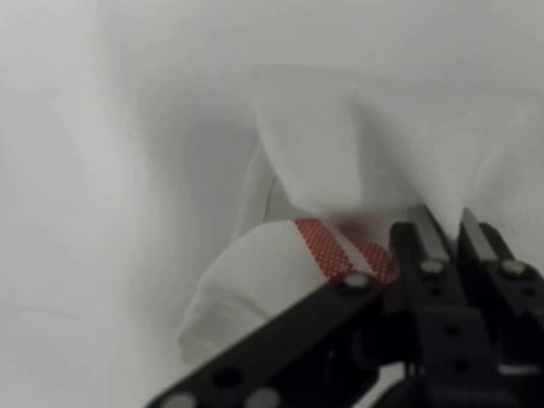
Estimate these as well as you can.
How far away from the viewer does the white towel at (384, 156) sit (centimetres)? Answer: Somewhere near 15.7 cm.
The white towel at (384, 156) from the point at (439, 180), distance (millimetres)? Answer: Straight line: 18 mm.
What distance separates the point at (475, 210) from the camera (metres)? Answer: It's roughly 0.158 m from the lens.
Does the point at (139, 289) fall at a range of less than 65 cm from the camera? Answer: yes
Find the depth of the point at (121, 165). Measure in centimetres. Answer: Looks like 26.7 cm.
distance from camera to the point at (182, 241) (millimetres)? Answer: I'd estimate 276 mm.
